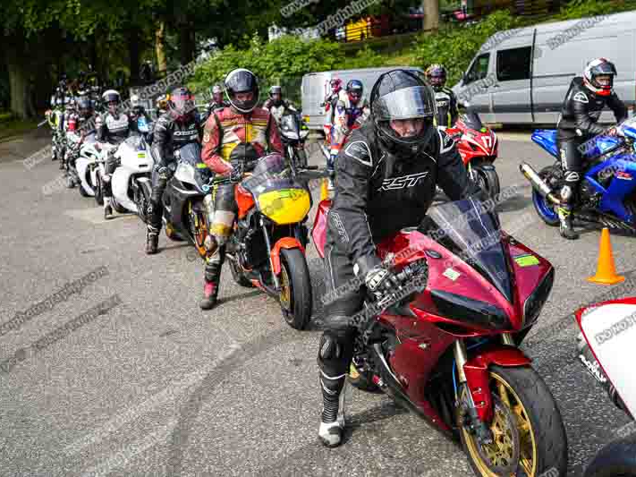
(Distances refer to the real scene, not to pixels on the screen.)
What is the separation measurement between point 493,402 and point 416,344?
16.9 inches

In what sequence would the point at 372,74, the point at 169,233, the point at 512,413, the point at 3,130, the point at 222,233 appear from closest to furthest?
the point at 512,413 → the point at 222,233 → the point at 169,233 → the point at 372,74 → the point at 3,130

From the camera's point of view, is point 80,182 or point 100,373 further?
point 80,182

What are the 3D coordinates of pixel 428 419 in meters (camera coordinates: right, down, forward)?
(0.53, 0.87, 3.55)

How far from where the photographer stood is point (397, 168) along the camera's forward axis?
3.68 metres

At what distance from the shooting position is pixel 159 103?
1312cm

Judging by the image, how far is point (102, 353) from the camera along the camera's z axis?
5.87 metres

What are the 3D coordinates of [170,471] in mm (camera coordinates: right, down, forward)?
(-780, 1229, 3911)

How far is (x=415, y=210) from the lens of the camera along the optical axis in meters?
3.92

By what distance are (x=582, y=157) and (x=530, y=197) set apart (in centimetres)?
268

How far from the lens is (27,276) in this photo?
864 cm

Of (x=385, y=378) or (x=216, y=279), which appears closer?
(x=385, y=378)

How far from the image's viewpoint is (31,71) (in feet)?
135

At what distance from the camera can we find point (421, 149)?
11.9 feet

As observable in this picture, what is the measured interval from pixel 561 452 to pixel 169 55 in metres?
35.7

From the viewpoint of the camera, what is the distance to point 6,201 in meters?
15.2

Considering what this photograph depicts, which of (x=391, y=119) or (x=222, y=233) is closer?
(x=391, y=119)

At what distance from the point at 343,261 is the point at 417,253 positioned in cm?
52

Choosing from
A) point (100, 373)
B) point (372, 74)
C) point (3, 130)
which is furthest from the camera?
point (3, 130)

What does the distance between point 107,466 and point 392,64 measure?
82.1 ft

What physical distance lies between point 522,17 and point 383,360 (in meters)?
27.4

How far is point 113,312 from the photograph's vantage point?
6933 millimetres

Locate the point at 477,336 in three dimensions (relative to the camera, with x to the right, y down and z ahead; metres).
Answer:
(0.68, 0.42, 3.14)
